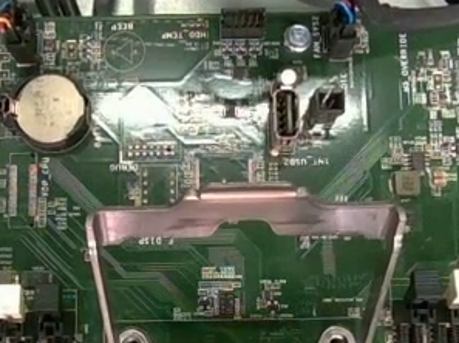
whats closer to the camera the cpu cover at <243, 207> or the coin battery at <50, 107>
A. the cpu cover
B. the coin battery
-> A
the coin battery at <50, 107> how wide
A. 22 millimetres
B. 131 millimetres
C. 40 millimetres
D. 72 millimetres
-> A
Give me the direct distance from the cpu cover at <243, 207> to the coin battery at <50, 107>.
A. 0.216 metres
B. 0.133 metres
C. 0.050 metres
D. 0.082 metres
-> D
